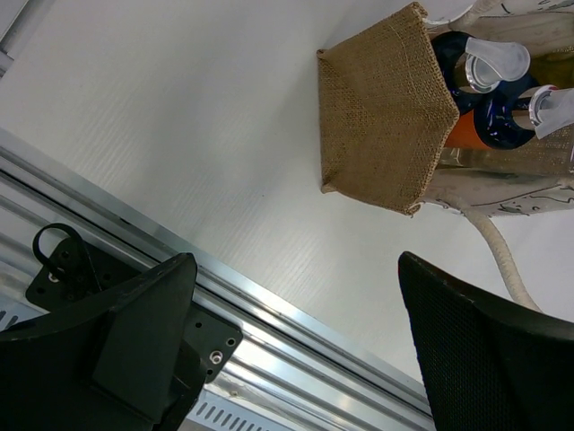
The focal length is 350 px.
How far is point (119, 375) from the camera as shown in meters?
0.088

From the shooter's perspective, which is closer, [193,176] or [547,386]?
[547,386]

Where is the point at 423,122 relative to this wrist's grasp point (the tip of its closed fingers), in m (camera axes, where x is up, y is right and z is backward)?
(0.083, 0.089, -0.089)

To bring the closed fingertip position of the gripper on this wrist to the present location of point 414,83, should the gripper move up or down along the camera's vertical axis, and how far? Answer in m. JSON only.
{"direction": "up", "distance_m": 0.105}

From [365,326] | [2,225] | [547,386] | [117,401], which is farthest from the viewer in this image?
[365,326]

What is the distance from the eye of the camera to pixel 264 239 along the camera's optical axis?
0.365 metres

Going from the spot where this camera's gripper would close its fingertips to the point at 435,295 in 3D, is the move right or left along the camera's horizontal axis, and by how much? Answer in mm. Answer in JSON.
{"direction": "right", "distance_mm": 44}

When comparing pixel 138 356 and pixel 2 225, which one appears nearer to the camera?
pixel 138 356

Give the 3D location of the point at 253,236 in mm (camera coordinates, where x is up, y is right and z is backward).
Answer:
(-21, -39, -362)

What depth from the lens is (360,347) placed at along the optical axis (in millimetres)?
424

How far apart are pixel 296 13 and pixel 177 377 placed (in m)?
0.323

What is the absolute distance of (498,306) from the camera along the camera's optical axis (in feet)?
0.288

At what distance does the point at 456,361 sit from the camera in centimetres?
9.5

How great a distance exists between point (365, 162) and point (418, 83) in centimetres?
8.3

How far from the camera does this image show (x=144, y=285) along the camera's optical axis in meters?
0.105

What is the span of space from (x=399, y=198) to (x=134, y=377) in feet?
0.613

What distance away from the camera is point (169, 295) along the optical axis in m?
0.121

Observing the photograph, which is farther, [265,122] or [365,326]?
[365,326]

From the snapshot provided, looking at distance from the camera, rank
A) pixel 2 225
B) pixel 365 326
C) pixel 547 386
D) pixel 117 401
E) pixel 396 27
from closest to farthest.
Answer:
1. pixel 547 386
2. pixel 117 401
3. pixel 396 27
4. pixel 2 225
5. pixel 365 326

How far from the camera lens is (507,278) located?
21.2cm

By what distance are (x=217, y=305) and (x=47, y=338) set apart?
31.4 centimetres

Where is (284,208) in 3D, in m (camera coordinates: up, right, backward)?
(0.008, -0.007, -0.363)

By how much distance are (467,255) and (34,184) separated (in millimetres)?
470

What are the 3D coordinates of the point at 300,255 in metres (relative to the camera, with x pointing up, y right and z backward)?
(-0.042, 0.010, -0.379)

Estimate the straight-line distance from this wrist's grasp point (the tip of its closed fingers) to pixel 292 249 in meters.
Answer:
0.226

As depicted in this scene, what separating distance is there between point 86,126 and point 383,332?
0.386m

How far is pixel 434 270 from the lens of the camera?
11.9 cm
